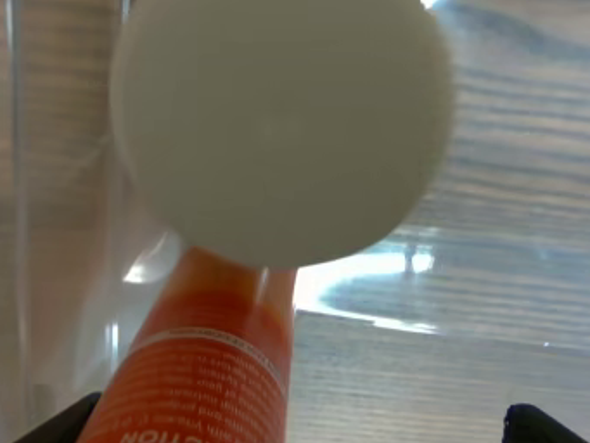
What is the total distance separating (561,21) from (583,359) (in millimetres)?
113

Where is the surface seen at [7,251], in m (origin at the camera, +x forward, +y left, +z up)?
(0.180, 0.091, -0.010)

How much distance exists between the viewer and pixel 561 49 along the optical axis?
0.501ft

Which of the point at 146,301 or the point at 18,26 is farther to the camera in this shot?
the point at 146,301

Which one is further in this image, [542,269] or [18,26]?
[542,269]

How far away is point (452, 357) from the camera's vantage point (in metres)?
0.191

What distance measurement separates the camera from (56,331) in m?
0.191

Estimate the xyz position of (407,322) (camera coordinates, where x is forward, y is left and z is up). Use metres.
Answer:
(0.187, -0.038, -0.034)

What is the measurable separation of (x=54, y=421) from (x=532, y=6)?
147 mm

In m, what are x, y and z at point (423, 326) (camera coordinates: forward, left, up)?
(0.187, -0.043, -0.035)

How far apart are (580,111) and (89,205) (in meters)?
0.148

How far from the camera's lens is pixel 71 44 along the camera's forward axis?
6.14 inches

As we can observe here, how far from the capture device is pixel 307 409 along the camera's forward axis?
0.659 feet

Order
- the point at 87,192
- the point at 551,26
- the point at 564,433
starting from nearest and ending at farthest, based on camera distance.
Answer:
1. the point at 564,433
2. the point at 551,26
3. the point at 87,192

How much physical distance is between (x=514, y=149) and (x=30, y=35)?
14.0 centimetres

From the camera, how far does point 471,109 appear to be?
160mm

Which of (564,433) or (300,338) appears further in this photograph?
(300,338)

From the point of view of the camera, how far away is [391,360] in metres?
0.192

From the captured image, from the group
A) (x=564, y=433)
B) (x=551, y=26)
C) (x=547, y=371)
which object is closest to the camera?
(x=564, y=433)

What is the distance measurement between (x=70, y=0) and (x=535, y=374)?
0.188m

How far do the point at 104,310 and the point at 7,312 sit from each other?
0.107 ft

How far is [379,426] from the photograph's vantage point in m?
0.203

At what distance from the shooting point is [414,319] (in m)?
0.186
